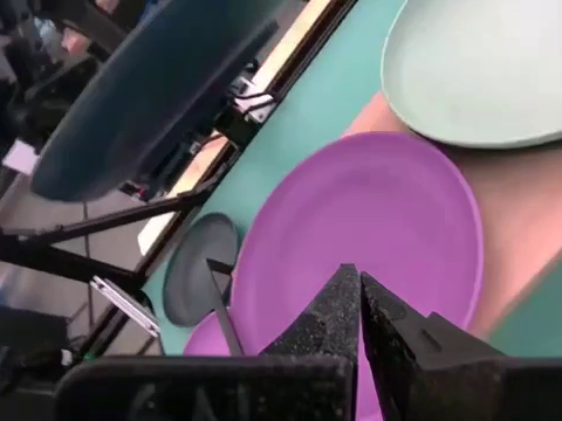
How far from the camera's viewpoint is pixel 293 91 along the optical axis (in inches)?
26.07

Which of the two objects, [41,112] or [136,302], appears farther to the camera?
[136,302]

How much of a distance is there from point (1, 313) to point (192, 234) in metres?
2.690

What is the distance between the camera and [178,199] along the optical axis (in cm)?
70.2

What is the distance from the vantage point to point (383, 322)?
0.247ft

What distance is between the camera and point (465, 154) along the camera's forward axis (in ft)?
0.757

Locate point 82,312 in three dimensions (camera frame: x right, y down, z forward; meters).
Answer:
(-1.454, 0.757, 2.910)

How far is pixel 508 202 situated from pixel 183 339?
52.1 cm

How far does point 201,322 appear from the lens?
549 mm

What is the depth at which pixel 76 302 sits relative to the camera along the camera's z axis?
120.66 inches

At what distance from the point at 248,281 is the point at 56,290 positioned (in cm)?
375.5

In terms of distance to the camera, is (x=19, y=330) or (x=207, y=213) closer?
(x=207, y=213)

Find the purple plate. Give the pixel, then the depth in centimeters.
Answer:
(384, 222), 24.4 centimeters

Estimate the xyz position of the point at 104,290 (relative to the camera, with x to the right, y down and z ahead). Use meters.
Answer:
(-0.306, 0.140, 0.687)

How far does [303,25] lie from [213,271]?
0.583 m

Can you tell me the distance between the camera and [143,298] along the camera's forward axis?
728mm

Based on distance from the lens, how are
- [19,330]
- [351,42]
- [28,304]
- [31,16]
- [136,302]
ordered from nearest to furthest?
[31,16] < [351,42] < [136,302] < [19,330] < [28,304]

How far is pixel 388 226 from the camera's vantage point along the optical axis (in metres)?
0.240
